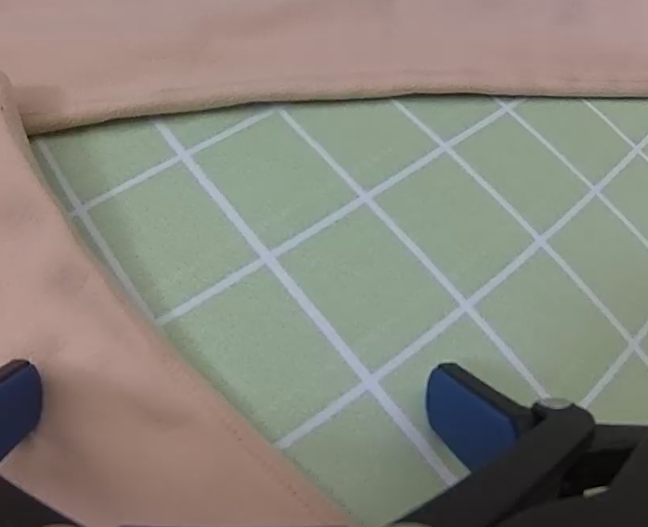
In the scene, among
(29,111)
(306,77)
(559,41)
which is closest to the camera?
(29,111)

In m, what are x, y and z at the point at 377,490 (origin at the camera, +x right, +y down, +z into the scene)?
(0.015, 0.057, 0.143)

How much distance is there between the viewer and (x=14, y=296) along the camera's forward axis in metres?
0.15

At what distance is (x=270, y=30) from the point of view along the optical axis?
0.724ft

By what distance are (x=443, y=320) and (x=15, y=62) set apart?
0.599 feet

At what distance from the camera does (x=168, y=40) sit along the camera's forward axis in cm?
21.3

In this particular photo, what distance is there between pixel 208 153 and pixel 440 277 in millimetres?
83

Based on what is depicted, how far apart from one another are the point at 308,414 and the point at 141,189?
0.09 meters

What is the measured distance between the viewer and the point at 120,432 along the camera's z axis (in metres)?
0.14

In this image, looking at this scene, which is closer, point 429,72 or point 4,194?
point 4,194

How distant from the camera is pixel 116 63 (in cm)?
20.4

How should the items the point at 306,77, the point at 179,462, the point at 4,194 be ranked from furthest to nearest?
the point at 306,77, the point at 4,194, the point at 179,462

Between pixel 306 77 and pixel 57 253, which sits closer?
pixel 57 253

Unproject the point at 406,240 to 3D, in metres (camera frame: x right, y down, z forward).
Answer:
(0.025, -0.007, 0.181)

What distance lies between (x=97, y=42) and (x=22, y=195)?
0.272ft

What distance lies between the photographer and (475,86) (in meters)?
0.21

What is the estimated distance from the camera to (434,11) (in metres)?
0.24

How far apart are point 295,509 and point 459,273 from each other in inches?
3.33

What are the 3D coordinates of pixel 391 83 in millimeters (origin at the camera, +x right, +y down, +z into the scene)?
(26, -65, 210)

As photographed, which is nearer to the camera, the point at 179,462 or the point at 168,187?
the point at 179,462

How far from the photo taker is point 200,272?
0.17 metres

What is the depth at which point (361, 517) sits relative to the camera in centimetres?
13.9

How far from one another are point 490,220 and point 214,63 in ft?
0.37
